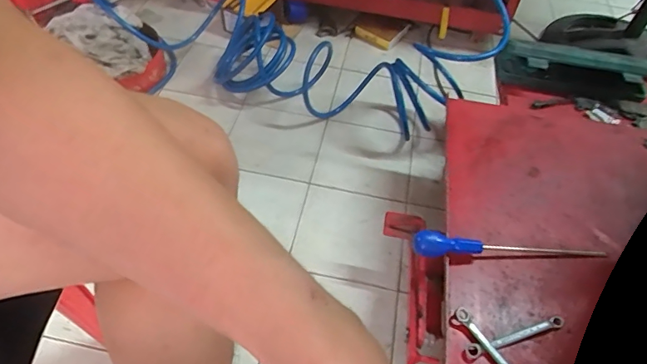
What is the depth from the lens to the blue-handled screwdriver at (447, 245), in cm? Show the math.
Opposite edges: (415, 252), (605, 252)
Actual span across the view ≈ 25.5 cm
Span in the image = 605 - 415 = 190 px
Focal length ≈ 460 px
Depth = focal length * actual span / span in the image = 460 * 25.5 / 190 = 61.7 cm
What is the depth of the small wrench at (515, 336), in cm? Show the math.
Opposite edges: (465, 354), (562, 319)
Actual span across the view ≈ 12.5 cm
Span in the image = sqrt((562 - 465)^2 + (354 - 319)^2) = 103 px
Depth = focal length * actual span / span in the image = 460 * 12.5 / 103 = 55.8 cm
